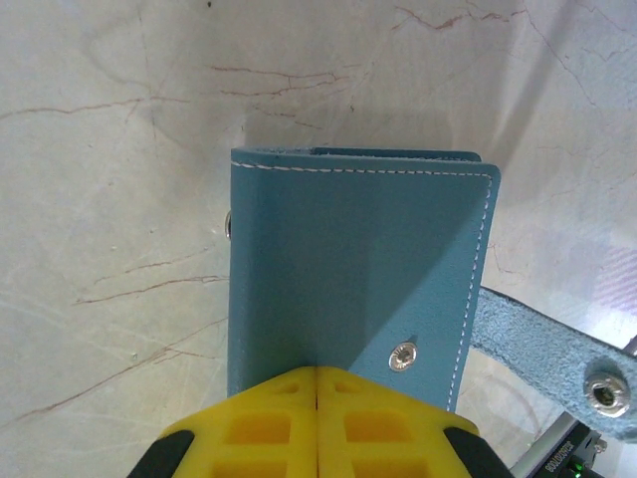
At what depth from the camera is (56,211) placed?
0.06 m

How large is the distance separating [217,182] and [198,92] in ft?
0.06

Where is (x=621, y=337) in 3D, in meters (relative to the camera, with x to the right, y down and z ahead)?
(0.296, 0.093, 0.371)

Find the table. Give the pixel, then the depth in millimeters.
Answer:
(119, 199), 69 millimeters

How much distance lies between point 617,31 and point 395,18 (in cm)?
16.3

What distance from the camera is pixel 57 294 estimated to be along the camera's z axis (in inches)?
2.60

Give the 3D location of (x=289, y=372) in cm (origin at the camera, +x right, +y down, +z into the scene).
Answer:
(-0.5, 2.9, 8.5)

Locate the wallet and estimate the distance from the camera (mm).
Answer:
(348,269), 85 mm

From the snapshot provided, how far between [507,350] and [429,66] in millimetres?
84

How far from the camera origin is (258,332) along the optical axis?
0.257ft

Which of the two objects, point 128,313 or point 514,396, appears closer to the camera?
point 128,313

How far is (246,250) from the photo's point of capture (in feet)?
0.24

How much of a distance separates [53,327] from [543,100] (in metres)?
0.18

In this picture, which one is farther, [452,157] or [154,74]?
[452,157]

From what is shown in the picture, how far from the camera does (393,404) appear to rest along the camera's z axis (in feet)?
0.23

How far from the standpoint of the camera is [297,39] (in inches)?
3.26

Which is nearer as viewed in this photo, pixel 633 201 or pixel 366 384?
pixel 366 384

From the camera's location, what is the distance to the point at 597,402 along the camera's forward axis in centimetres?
9.3

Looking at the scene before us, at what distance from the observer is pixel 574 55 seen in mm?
167
